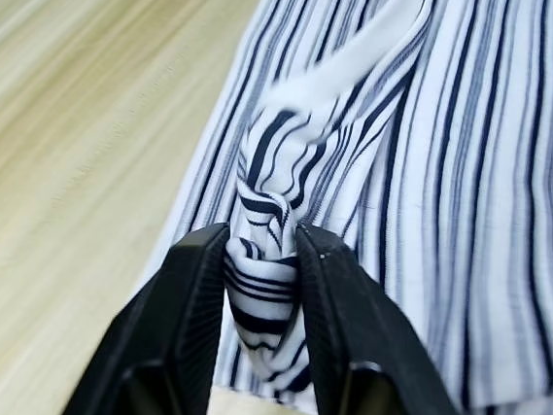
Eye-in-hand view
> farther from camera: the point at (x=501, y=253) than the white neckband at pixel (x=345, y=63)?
no
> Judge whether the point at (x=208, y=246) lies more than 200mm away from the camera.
no
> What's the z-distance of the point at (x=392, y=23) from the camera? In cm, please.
around 16.1cm
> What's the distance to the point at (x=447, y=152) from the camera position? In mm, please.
around 130mm
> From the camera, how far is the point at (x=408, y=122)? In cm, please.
around 13.5cm
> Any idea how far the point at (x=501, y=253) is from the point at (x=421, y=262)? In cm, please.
around 2.8cm
